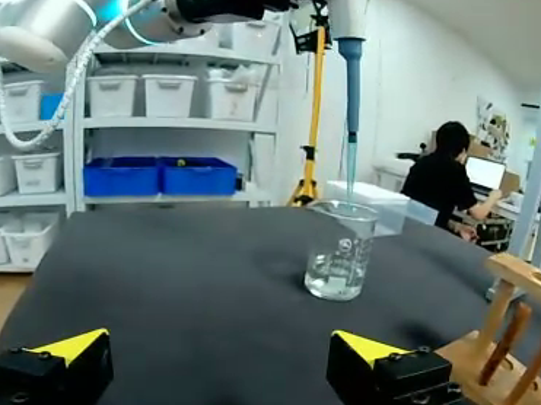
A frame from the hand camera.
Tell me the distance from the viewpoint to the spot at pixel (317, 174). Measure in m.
2.549 m
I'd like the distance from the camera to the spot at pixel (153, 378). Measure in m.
0.152 m
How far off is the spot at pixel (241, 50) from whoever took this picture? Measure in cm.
163.9 cm
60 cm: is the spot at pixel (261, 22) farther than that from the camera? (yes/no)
Yes
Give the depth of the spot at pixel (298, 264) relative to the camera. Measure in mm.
348 mm
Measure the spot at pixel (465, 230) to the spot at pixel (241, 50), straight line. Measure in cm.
168.5 cm
